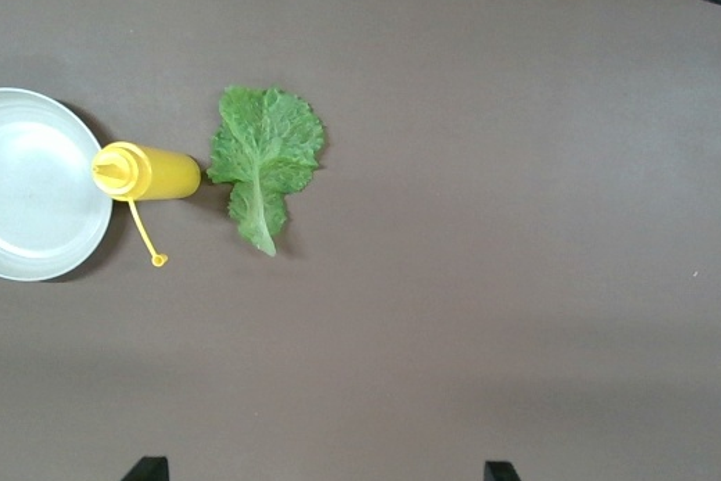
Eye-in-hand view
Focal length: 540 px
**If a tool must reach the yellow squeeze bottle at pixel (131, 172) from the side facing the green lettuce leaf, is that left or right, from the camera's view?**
Right.

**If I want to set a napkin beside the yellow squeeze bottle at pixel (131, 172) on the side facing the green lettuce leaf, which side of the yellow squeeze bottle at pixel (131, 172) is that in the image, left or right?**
Right.

